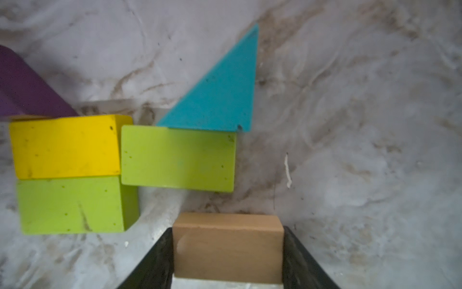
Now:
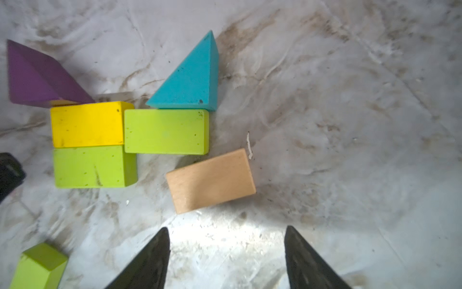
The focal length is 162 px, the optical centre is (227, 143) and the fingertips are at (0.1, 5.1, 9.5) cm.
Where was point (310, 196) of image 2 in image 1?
[362, 232]
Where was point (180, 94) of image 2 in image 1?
[208, 114]
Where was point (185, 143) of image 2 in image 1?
[207, 176]
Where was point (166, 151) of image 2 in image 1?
[180, 185]
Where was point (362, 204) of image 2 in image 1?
[424, 240]
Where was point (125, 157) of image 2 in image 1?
[124, 191]
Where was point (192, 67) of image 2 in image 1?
[227, 77]
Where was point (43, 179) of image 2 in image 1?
[5, 216]
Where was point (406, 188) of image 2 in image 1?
out of view
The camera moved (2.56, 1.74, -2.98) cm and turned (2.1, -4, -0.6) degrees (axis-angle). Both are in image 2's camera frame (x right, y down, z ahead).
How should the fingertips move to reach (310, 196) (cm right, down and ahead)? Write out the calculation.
Same point in image 1: (362, 232)
Lens distortion: small
Corrected for the turn = (362, 232) rotated by (-2.1, 4, 0.6) degrees = (385, 248)
Disparity in x = 385 - 310 = 75 px
Pixels from centre = 385 - 227 = 158 px
Depth = (focal length × move right - pixels from centre × move ahead) / disparity = (162 × 2.56 - 158 × (-2.98)) / 75 = (414.72 - (-470.84)) / 75 = 885.56 / 75 = 11.8 cm
Right of the camera ≈ 6.1 cm
Down from the camera ≈ 3.6 cm
From the fingertips = (right, down, depth) - fingertips = (6.1, 3.6, 11.8) - (0.1, 5.1, 9.5) = (6.0, -1.5, 2.3) cm
If I closed now, would that point be between the fingertips? no
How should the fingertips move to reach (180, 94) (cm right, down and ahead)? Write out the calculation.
Same point in image 1: (208, 114)
Lens distortion: small
Corrected for the turn = (208, 114) rotated by (-2.1, 4, 0.6) degrees = (220, 120)
Disparity in x = 220 - 180 = 40 px
Pixels from centre = 220 - 227 = -7 px
Depth = (focal length × move right - pixels from centre × move ahead) / disparity = (162 × 2.56 - (-7) × (-2.98)) / 40 = (414.72 - 20.86) / 40 = 393.86 / 40 = 9.8 cm
Right of the camera ≈ -2.9 cm
Down from the camera ≈ -2.8 cm
From the fingertips = (right, down, depth) - fingertips = (-2.9, -2.8, 9.8) - (0.1, 5.1, 9.5) = (-3.0, -7.9, 0.3) cm
If I closed now, would that point be between the fingertips? no
